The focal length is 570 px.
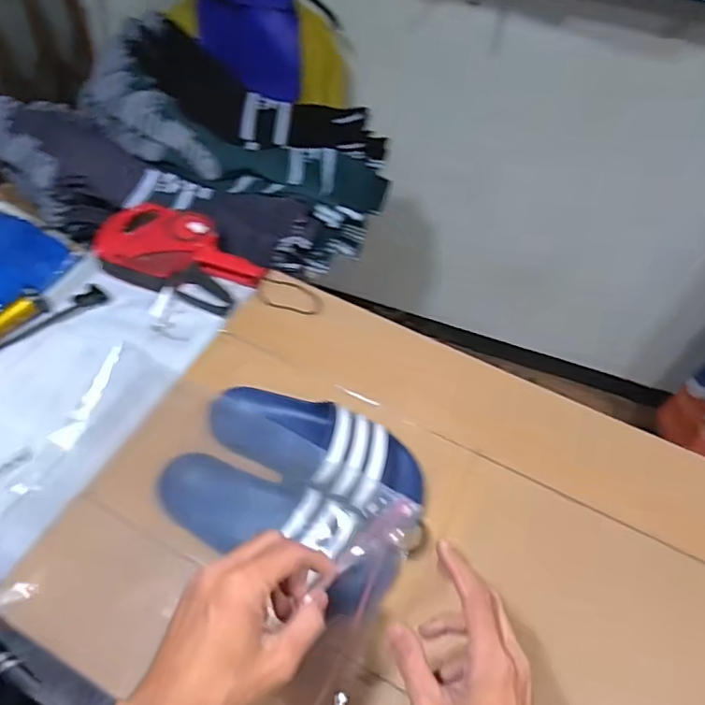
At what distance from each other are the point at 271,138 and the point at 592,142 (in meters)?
1.041

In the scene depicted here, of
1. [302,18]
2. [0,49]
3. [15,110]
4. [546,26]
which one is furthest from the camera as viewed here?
[0,49]

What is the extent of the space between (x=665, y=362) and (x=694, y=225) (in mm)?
415

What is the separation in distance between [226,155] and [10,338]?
1.569ft

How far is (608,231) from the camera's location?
1.727 meters

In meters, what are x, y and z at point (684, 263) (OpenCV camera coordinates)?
(0.943, -0.253, 1.613)

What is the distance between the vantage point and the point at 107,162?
1003 millimetres

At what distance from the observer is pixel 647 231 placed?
1654mm

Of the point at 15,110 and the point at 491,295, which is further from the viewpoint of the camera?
the point at 491,295

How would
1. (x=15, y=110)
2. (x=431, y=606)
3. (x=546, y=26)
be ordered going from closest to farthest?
(x=431, y=606) < (x=15, y=110) < (x=546, y=26)

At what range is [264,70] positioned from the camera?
1319 mm

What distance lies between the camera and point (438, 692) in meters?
0.387

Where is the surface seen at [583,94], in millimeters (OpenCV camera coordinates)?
(636, -707, 1561)

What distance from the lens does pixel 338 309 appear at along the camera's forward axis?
76.1 centimetres

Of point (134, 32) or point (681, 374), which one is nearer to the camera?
point (134, 32)

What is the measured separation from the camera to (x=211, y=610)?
0.357m

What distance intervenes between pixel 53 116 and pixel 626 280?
155.8cm

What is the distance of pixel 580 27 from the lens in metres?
1.445

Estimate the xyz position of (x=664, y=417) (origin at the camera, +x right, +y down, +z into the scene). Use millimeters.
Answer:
(855, 178, 1558)

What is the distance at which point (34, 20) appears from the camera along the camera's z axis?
5.511 feet

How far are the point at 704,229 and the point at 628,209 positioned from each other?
20.6 centimetres

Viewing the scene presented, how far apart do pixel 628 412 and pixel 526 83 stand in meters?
0.976

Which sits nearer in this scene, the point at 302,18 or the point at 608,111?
the point at 302,18
